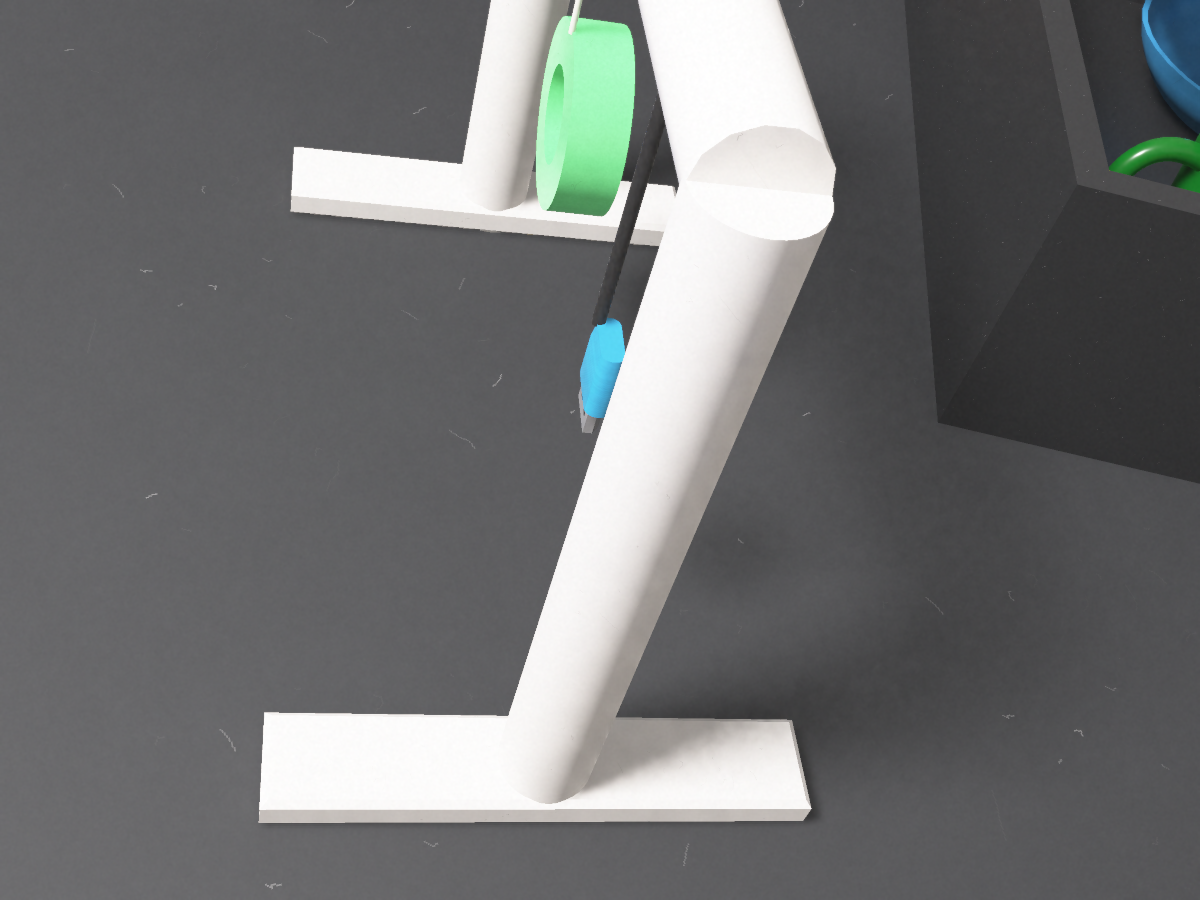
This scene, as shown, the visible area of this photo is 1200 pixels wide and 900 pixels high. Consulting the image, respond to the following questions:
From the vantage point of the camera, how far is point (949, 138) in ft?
2.062

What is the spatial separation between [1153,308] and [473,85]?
1.020 ft

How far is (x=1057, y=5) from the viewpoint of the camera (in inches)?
21.61

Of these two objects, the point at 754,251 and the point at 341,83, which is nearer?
the point at 754,251

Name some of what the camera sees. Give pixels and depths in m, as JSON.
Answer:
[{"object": "plug", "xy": [600, 372], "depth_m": 0.366}]

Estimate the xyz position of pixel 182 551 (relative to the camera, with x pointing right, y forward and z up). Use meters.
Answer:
(-0.131, 0.442, -0.032)

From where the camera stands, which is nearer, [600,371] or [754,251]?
[754,251]

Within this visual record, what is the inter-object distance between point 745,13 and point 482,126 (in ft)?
0.939

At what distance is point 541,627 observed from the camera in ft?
1.161

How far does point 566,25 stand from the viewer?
44.2 centimetres

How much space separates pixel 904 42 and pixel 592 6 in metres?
0.171

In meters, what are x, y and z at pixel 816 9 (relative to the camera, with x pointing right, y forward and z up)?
(0.115, 0.749, 0.235)

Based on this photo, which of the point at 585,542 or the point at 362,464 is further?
the point at 362,464

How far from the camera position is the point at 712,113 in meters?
0.249

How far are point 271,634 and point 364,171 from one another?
0.705 ft

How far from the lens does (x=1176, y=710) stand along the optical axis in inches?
19.14

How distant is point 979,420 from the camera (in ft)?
1.813

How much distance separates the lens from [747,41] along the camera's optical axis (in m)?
0.259
